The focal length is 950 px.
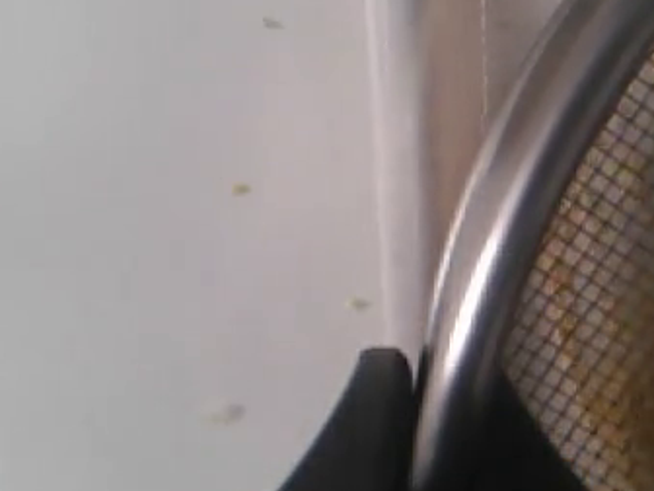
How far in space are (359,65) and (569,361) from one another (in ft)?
0.169

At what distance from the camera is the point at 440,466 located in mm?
93

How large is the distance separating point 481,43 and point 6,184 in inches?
2.80

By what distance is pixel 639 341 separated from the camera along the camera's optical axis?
5.15 inches

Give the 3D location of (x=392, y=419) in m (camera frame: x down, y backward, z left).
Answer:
(0.017, -0.098, -0.007)

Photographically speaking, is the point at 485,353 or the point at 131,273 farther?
the point at 131,273

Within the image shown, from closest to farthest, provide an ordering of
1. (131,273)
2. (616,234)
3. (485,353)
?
(485,353), (616,234), (131,273)

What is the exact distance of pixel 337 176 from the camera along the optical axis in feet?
0.473

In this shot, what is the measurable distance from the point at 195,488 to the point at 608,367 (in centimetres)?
6.9

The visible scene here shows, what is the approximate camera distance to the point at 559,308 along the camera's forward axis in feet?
0.425

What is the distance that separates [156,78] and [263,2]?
0.74 inches

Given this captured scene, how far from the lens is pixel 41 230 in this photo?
0.473ft

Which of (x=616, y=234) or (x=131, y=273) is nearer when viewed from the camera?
(x=616, y=234)

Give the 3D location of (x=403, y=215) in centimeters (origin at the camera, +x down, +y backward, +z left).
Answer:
(-0.4, -14.2, -1.1)

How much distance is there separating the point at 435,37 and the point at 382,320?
0.045 meters

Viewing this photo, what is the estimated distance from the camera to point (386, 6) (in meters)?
0.132

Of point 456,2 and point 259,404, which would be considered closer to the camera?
point 456,2

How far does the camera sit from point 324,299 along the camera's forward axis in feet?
0.495

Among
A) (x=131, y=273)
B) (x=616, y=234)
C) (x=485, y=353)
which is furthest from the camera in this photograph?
(x=131, y=273)

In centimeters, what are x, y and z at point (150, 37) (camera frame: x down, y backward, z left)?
(-2.9, -13.7, 2.5)

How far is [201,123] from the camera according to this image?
5.56 inches

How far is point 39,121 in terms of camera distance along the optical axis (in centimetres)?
13.9

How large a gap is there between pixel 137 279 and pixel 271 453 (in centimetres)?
3.6
